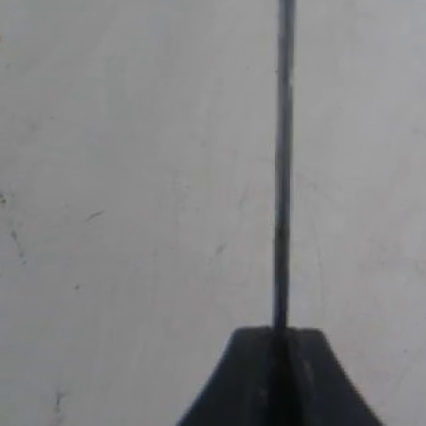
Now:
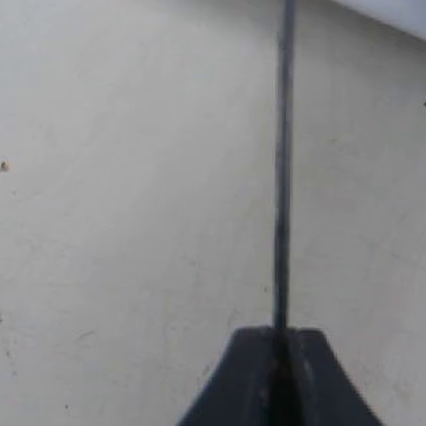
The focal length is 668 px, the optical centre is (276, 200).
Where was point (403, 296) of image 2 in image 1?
[424, 173]
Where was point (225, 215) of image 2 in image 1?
[234, 90]
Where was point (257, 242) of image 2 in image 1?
[270, 119]
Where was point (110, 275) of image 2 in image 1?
[115, 154]
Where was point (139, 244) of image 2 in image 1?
[144, 121]
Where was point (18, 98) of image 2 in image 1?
out of view
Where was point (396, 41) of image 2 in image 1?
out of view
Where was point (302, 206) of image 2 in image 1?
[317, 79]
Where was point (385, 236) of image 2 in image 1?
[406, 110]
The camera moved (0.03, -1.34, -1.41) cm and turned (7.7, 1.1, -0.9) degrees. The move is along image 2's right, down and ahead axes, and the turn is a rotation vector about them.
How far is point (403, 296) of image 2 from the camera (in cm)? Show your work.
Match in image 1: (424, 173)
Lens distortion: small
With the camera's turn undone = (424, 173) rotated by (-7.7, -1.1, 0.9) degrees = (411, 265)
Shift in y = 265 − 296 = -31 px
Pixels from centre = 265 − 200 = 65 px
Depth = (focal length × move down − pixels from centre × move ahead) / shift = (668 × (-1.34) − 65 × (-1.41)) / (-31) = (-895.12 − (-91.65)) / (-31) = -803.47 / (-31) = 25.9 cm
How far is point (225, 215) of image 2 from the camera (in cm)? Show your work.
Match in image 1: (234, 90)
Lens distortion: small
With the camera's turn undone = (234, 90) rotated by (-7.7, -1.1, 0.9) degrees = (223, 180)
Shift in y = 180 − 215 = -35 px
Pixels from centre = 180 − 200 = -20 px
Depth = (focal length × move down − pixels from centre × move ahead) / shift = (668 × (-1.34) − (-20) × (-1.41)) / (-35) = (-895.12 − 28.2) / (-35) = -923.32 / (-35) = 26.4 cm
